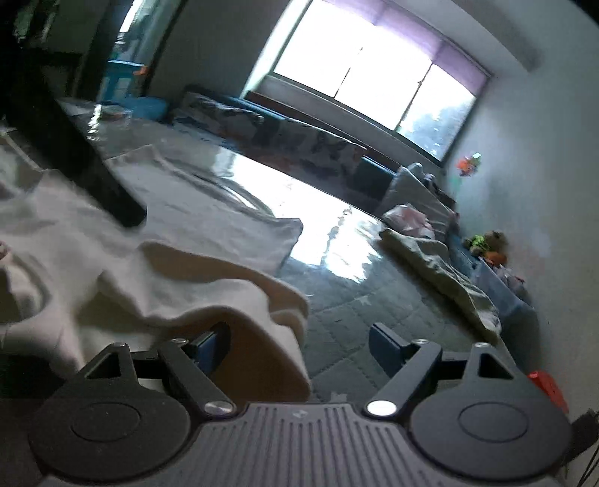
How far off is the garment seen at column 187, row 210 from whoever took this picture, in inches? Digits only. 11.9
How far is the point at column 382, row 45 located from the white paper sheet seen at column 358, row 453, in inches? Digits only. not visible
